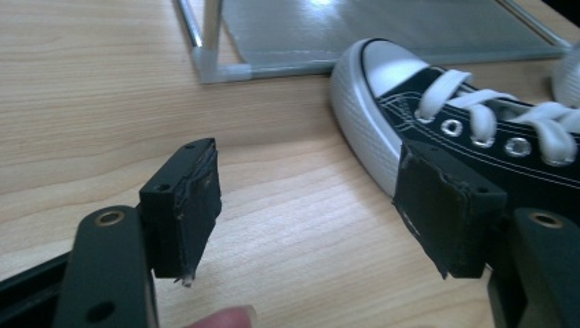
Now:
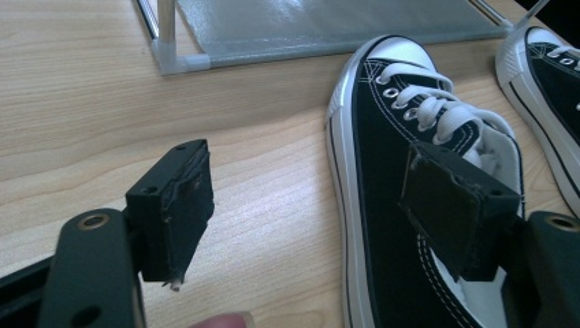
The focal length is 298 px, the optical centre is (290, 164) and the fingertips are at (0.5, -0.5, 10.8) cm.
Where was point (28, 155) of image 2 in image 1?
[60, 161]
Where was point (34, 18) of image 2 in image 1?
[80, 23]
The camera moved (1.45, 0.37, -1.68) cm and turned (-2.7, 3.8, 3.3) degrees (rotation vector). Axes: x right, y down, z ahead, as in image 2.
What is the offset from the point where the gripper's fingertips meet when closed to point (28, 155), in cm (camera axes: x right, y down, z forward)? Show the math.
Match in image 1: (60, 161)
Lens distortion: small
With the camera's turn undone = (60, 161) rotated by (2.7, -3.8, -3.3) degrees = (26, 161)
Parallax in y = 161 − 155 = 6 px, too small to triangulate
Depth by eye ≈ 15.6 cm
Right of the camera ≈ -13.9 cm
Down from the camera ≈ -0.5 cm
From the fingertips = (right, down, depth) − fingertips = (-13.9, -0.5, 15.6) − (0.5, -0.5, 10.8) = (-14.4, 0.0, 4.8) cm
Between the fingers? no
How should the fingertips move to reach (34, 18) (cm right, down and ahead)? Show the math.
Match in image 1: (80, 23)
Lens distortion: small
With the camera's turn undone = (80, 23) rotated by (2.7, -3.8, -3.3) degrees = (34, 11)
Parallax in y = 11 − 18 = -7 px, too small to triangulate
Depth by eye ≈ 20.6 cm
Right of the camera = (x − centre x) × depth ÷ focal length = (34 − 290) × 20.6 ÷ 298 = -17.7 cm
Down from the camera = (y − centre y) × depth ÷ focal length = (18 − 164) × 20.6 ÷ 298 = -10.1 cm
From the fingertips = (right, down, depth) − fingertips = (-17.7, -10.1, 20.6) − (0.5, -0.5, 10.8) = (-18.2, -9.6, 9.8) cm
Between the fingers? no
